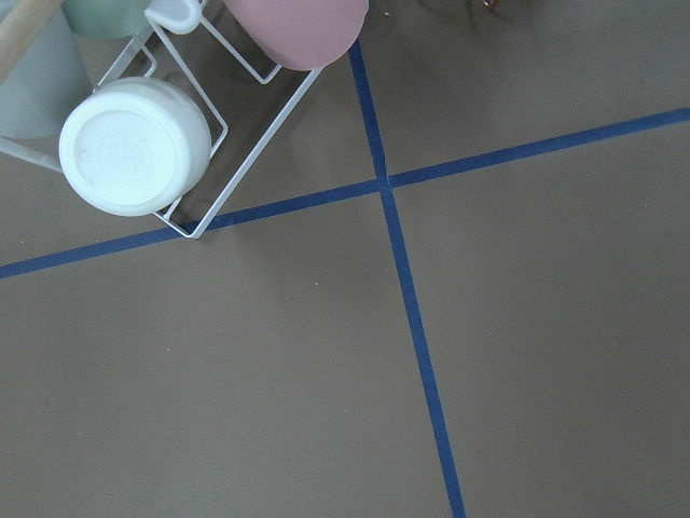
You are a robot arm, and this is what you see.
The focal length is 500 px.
[INFO] measured depth of point (x=53, y=499): 39.6 centimeters
[INFO] point (x=551, y=387) distance from lens: 37.5 centimeters
[INFO] viewer distance to point (x=366, y=141): 38.4 centimeters
